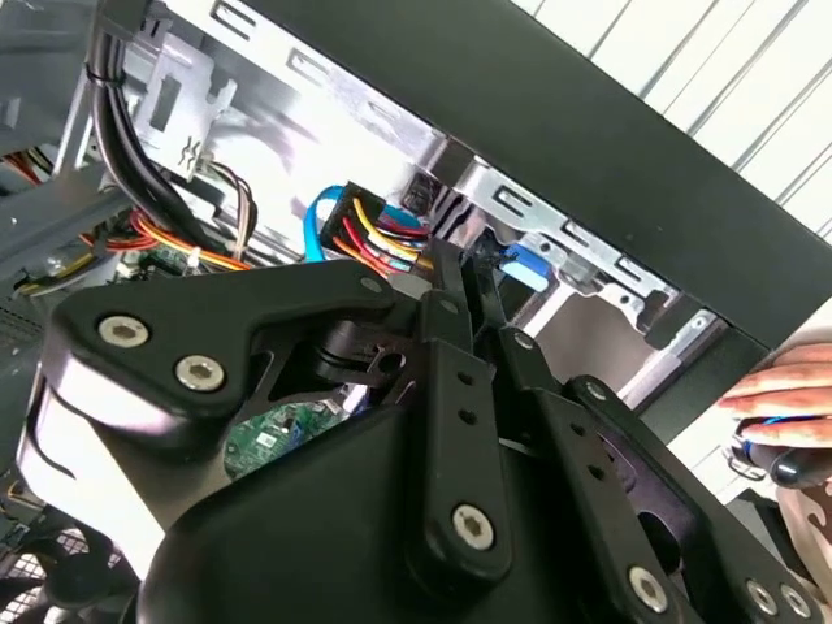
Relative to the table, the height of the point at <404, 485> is 0.267 meters.
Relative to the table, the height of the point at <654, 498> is 0.248 meters.
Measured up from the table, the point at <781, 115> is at 0.000 meters.
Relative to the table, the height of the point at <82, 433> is 0.268 meters.
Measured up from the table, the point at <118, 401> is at 0.269 meters.
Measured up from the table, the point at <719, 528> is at 0.259 meters.
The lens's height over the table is 0.321 meters.
